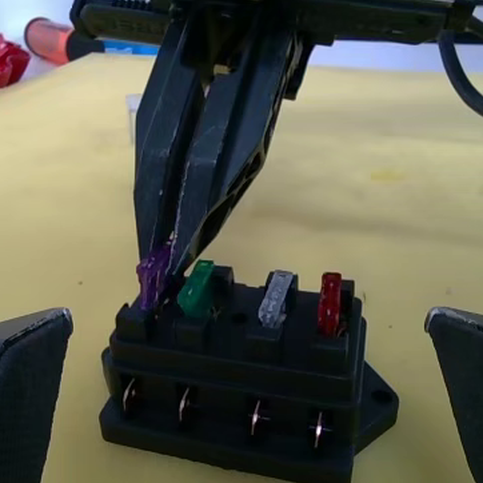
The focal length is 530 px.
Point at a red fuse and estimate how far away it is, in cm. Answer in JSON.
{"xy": [331, 279], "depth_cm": 12.7}
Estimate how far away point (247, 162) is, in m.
0.13
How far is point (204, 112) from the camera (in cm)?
13.1
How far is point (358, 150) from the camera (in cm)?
30.6
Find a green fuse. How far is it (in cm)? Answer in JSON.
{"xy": [195, 295], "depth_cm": 13.0}
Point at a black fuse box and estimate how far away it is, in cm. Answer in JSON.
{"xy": [224, 391], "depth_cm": 13.0}
